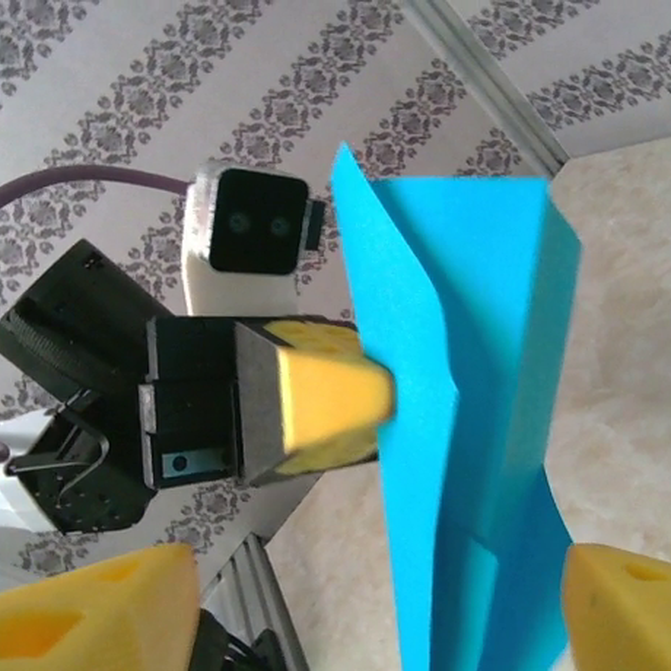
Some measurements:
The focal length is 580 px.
Query: how far till the fingertips are even with the teal-blue paper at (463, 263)
A. 5.3 cm
B. 8.5 cm
Result: B.
Query: left shift needed to align gripper with the teal-blue paper?
A. Yes
B. No
Result: B.
